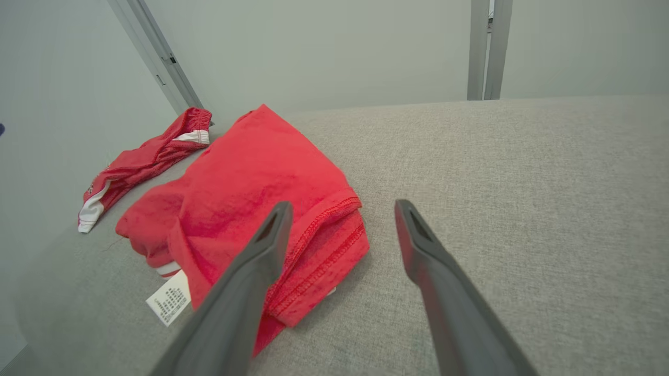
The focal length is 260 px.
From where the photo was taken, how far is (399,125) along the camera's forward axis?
351mm

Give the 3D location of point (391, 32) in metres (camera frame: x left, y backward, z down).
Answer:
(-0.135, -0.610, -0.371)

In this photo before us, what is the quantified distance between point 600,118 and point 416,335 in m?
0.309

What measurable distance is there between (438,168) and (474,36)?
0.475m

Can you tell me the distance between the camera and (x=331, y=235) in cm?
19.0

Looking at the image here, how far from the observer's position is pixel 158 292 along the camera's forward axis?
187 mm

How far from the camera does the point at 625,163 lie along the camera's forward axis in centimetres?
20.6

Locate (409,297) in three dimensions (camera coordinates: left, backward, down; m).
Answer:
(-0.050, -0.170, 0.073)

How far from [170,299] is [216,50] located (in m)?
0.872

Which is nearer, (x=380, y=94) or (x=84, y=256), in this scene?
(x=84, y=256)

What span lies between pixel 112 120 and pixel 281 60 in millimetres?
526

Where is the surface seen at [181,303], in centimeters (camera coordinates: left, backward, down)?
(11.0, -18.2, 8.3)

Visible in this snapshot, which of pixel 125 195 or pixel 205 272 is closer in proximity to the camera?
pixel 205 272

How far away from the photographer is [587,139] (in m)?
0.240

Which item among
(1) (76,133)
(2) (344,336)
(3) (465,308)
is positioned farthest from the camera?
(1) (76,133)

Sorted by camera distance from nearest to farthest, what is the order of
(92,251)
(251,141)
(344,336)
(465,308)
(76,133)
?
1. (465,308)
2. (344,336)
3. (251,141)
4. (92,251)
5. (76,133)

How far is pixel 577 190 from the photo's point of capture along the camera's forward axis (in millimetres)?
196

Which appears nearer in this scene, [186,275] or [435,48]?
[186,275]

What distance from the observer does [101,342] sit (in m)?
0.224

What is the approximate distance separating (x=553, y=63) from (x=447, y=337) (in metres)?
0.702

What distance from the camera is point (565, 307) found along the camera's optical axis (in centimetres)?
14.2

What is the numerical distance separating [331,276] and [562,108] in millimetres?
342

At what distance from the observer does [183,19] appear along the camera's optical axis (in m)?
0.797
